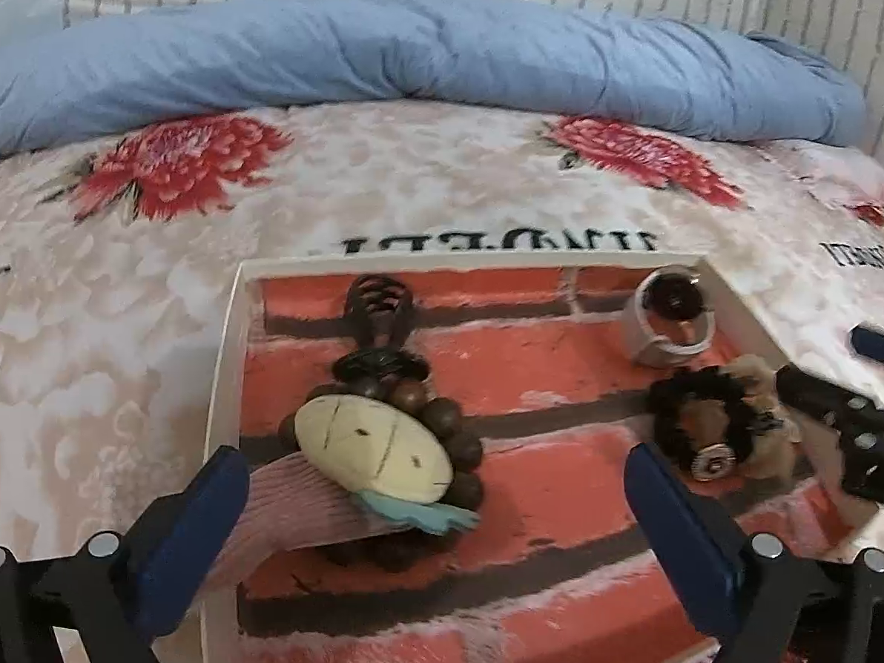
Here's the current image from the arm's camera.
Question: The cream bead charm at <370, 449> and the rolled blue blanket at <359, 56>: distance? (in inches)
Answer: The cream bead charm at <370, 449> and the rolled blue blanket at <359, 56> sit about 21.1 inches from each other.

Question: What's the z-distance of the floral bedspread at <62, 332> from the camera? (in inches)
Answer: The camera sees the floral bedspread at <62, 332> at a depth of 8.9 inches.

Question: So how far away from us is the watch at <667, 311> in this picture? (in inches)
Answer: The camera sees the watch at <667, 311> at a depth of 11.3 inches.

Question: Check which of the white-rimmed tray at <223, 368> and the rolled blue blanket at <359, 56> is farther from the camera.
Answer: Checking the white-rimmed tray at <223, 368> against the rolled blue blanket at <359, 56>, the farther from the camera turns out to be the rolled blue blanket.

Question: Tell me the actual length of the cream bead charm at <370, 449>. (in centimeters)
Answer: The true length of the cream bead charm at <370, 449>, not its pixel size, is 7.2 centimeters.

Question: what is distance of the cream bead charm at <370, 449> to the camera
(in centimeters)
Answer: The z-distance from the camera to the cream bead charm at <370, 449> is 14.8 centimeters.

